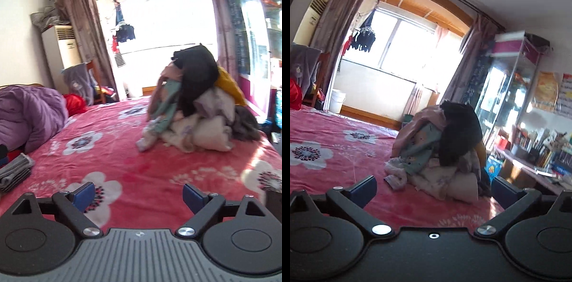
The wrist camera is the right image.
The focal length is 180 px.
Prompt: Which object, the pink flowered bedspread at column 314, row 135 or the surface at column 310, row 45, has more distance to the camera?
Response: The surface at column 310, row 45.

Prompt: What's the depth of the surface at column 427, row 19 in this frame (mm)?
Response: It's about 3033mm away.

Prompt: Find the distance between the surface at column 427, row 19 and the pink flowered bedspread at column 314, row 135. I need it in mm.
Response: Close to 3419mm.

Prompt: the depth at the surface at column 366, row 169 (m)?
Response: 0.64m or so.

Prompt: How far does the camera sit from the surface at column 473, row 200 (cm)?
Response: The depth is 64cm.

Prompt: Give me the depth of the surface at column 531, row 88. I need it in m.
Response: Maybe 1.80m.

